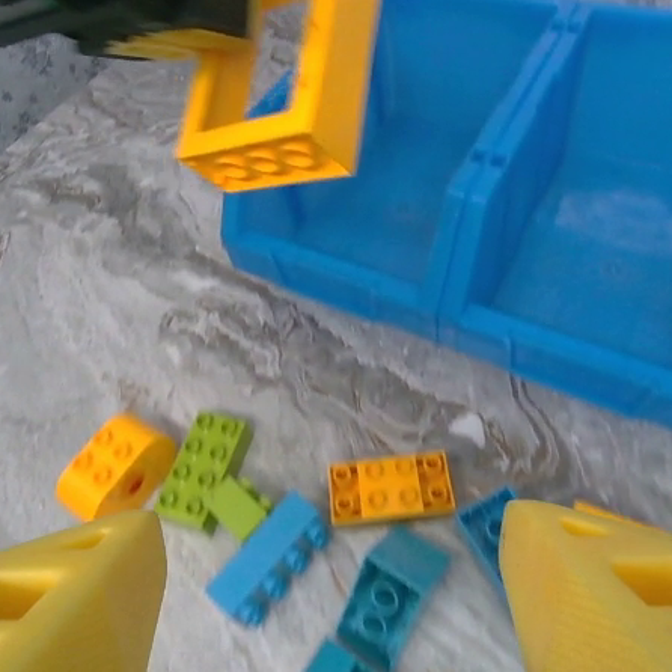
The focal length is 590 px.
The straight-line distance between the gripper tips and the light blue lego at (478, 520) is 22 cm.
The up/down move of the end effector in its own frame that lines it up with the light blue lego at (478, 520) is 15 cm down.
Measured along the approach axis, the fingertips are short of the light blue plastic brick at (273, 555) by 14 cm.
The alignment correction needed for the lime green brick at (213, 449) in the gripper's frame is 6 cm left and 14 cm down.
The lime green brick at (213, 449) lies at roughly 33 cm from the camera.
